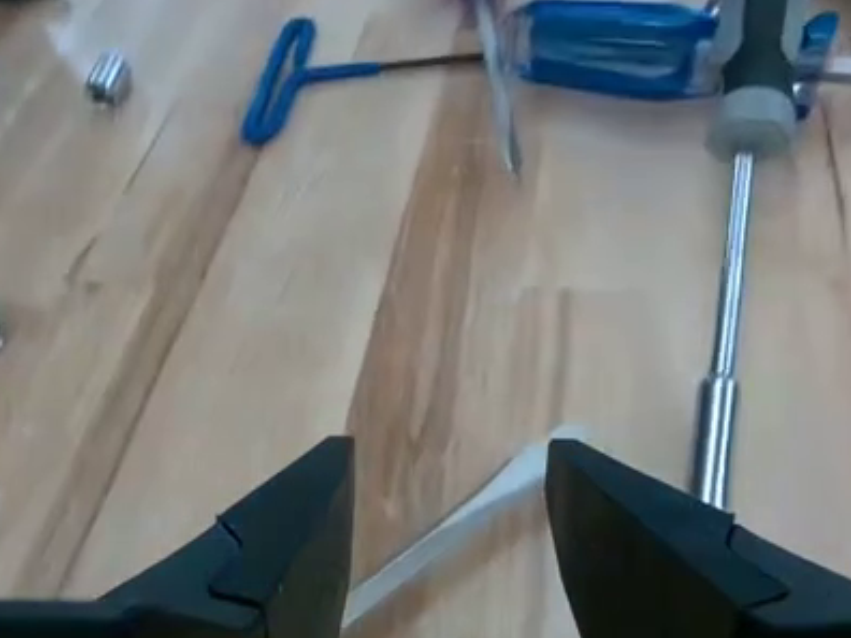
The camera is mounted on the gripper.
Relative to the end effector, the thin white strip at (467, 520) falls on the right.
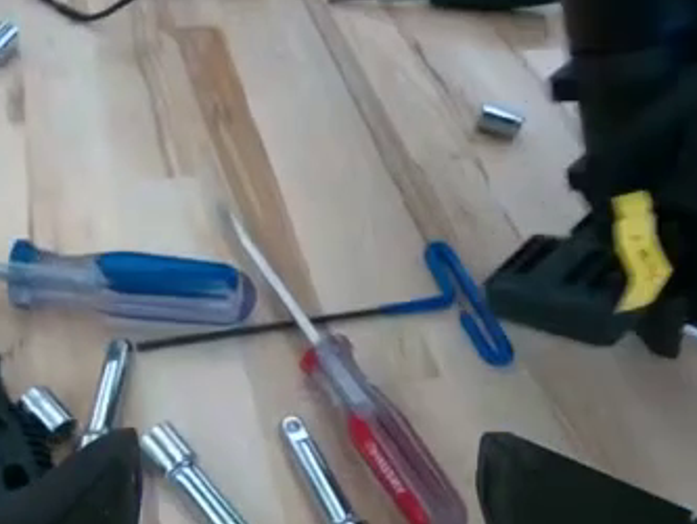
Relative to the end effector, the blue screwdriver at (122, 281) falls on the left.
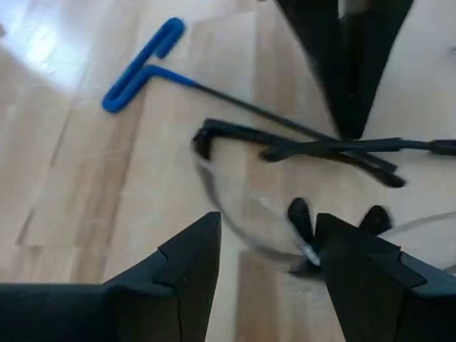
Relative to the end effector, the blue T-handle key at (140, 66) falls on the left.
